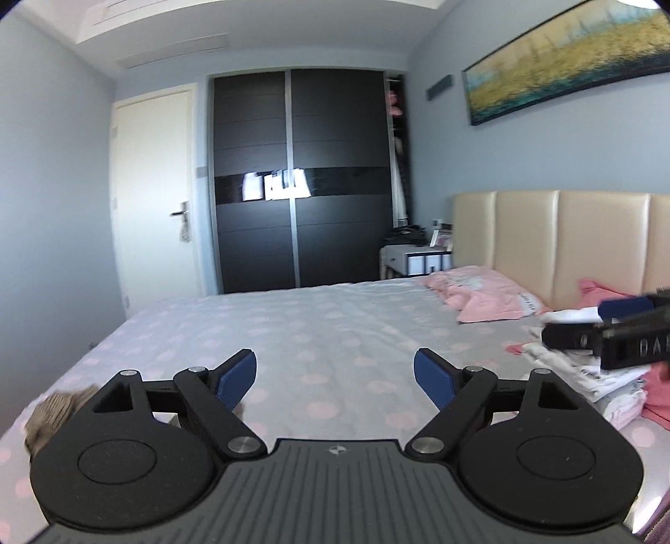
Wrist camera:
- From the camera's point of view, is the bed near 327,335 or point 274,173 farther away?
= point 274,173
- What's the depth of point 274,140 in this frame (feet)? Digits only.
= 8.1
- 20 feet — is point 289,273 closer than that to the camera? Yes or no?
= yes
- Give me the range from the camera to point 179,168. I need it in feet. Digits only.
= 7.7
